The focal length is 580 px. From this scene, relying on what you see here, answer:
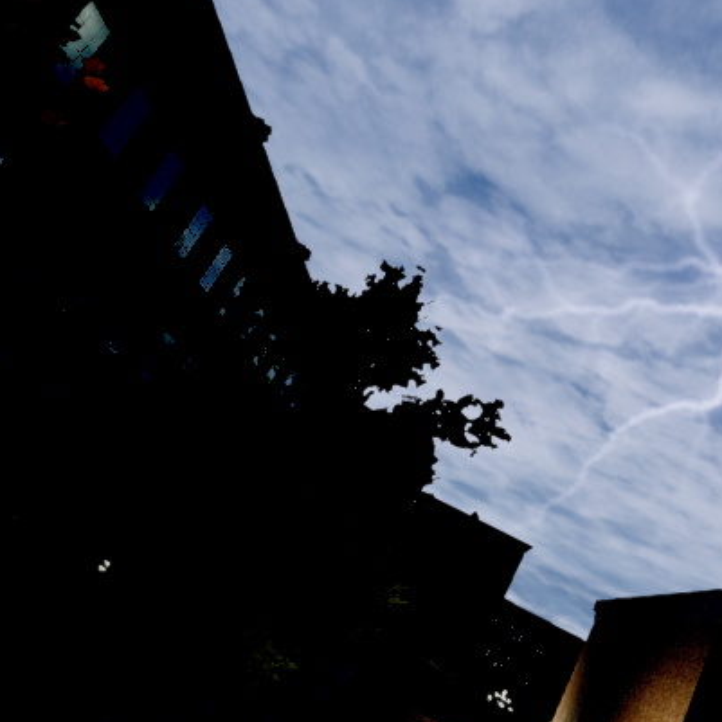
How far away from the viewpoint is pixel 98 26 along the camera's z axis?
36.6 feet

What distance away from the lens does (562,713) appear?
2660cm

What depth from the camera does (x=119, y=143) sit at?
1241cm

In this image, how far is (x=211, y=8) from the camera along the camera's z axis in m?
12.2

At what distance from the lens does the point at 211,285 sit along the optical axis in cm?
1696

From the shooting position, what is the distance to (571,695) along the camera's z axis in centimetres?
2668

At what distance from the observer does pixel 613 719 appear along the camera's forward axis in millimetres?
20433
